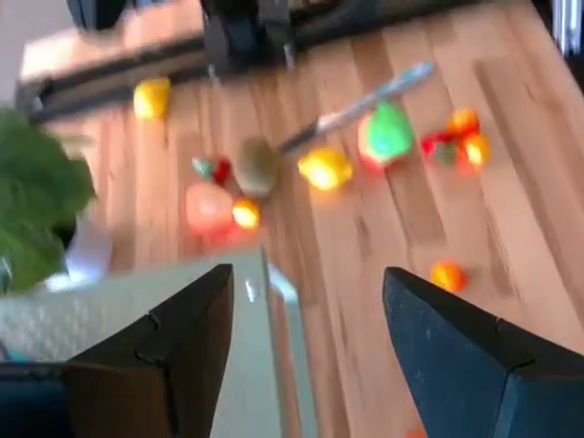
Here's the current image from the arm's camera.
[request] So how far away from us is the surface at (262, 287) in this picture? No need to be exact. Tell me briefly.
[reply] I'd say 27 cm.
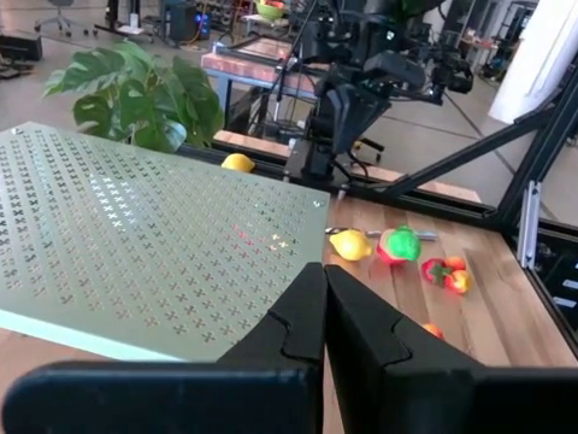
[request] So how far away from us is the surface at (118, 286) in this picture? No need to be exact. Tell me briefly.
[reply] I'd say 23 cm.
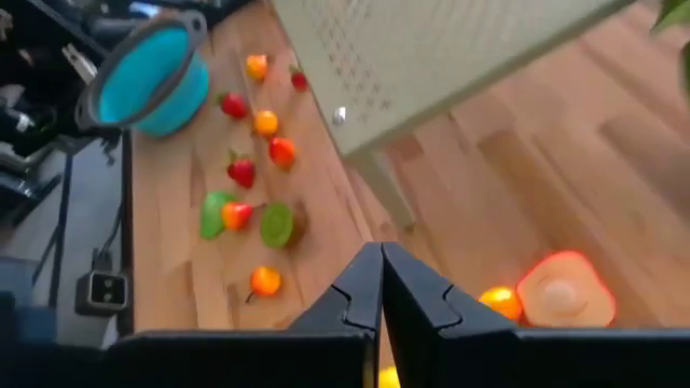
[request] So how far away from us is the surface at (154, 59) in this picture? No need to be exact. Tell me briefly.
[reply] I'd say 58 cm.
